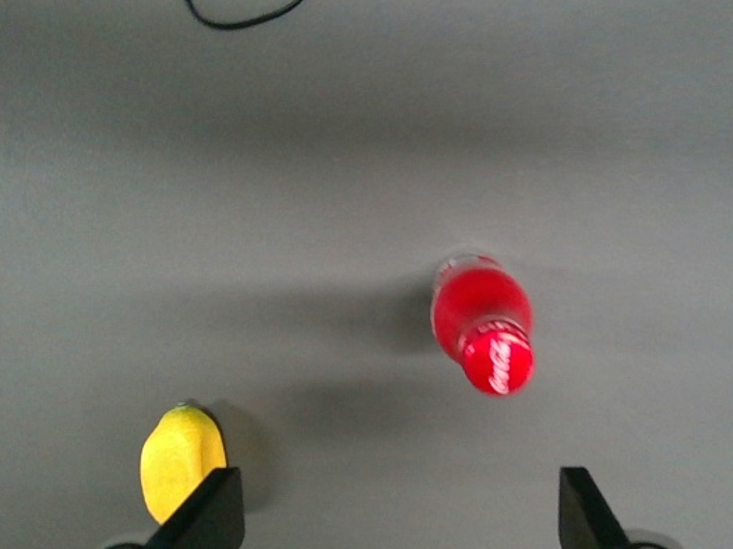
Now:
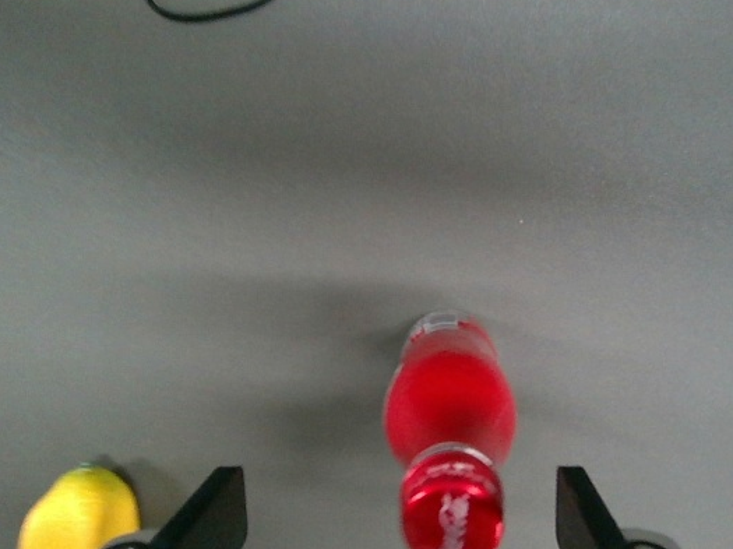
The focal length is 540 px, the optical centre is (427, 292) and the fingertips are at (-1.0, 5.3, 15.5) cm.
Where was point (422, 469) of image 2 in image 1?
[473, 331]
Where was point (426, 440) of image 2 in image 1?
[470, 319]
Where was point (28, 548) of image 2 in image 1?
[148, 469]
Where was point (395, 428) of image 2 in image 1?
[444, 322]
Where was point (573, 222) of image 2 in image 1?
[563, 169]
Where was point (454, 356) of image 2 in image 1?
[482, 271]
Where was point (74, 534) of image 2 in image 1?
[182, 457]
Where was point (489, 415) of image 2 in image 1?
[514, 303]
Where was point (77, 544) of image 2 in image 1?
[186, 465]
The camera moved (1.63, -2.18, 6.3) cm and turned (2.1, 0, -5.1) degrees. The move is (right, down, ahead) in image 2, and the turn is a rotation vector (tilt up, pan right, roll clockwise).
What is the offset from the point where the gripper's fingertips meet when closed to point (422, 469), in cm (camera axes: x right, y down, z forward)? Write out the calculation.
In image 1: (473, 331)
Lens distortion: small
With the camera's turn undone = (473, 331) rotated by (-2.1, 0, 5.1) degrees = (469, 355)
Disparity in y = 355 - 469 = -114 px
Pixels from centre = 355 - 292 = 63 px
Depth = (focal length × move down - pixels from centre × move ahead) / disparity = (540 × (-2.18) - 63 × 6.3) / (-114) = (-1177.2 - 396.9) / (-114) = -1574.1 / (-114) = 13.8 cm
Right of the camera = (x - centre x) × depth / focal length = (422 - 427) × 13.8 / 540 = -0.1 cm
Down from the camera = (y - centre y) × depth / focal length = (469 - 292) × 13.8 / 540 = 4.5 cm
From the fingertips = (right, down, depth) - fingertips = (-0.1, 4.5, 13.8) - (-1.0, 5.3, 15.5) = (0.9, -0.8, -1.7) cm
Between the fingers? yes
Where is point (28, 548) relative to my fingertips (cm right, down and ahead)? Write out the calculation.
In image 1: (148, 469)
Lens distortion: small
With the camera's turn undone = (148, 469) rotated by (-2.1, 0, 5.1) degrees = (129, 465)
Disparity in x = 129 - 28 = 101 px
Pixels from centre = 129 - 427 = -298 px
Depth = (focal length × move right - pixels from centre × move ahead) / disparity = (540 × 1.63 - (-298) × 6.3) / 101 = (880.2 - (-1877.4)) / 101 = 2757.6 / 101 = 27.3 cm
Right of the camera ≈ -20.4 cm
Down from the camera ≈ 13.1 cm
From the fingertips = (right, down, depth) - fingertips = (-20.4, 13.1, 27.3) - (-1.0, 5.3, 15.5) = (-19.4, 7.8, 11.8) cm
Between the fingers? no
